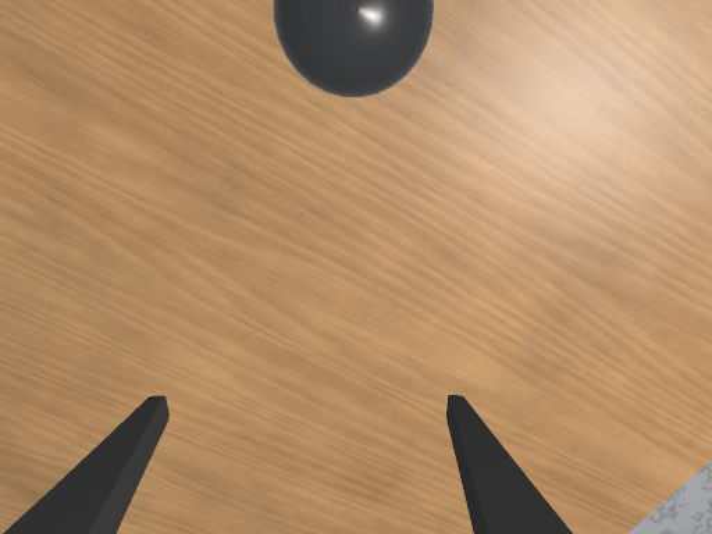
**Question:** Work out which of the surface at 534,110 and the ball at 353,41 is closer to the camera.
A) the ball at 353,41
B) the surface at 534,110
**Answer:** A

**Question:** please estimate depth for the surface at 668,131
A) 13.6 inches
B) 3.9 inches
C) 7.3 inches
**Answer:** C

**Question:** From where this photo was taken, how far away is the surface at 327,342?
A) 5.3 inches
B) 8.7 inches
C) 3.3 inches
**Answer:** B

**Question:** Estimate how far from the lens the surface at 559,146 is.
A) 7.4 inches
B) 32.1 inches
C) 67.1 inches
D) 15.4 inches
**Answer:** A

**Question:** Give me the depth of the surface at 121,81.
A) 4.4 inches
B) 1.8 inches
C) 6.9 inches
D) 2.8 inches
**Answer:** C

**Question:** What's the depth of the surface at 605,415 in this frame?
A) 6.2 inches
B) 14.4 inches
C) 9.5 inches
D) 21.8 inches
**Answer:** C

